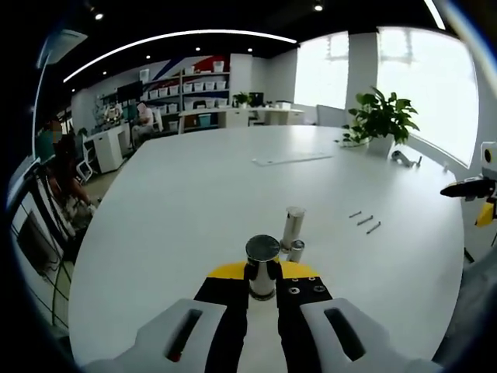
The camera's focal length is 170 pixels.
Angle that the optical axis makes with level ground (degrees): 31
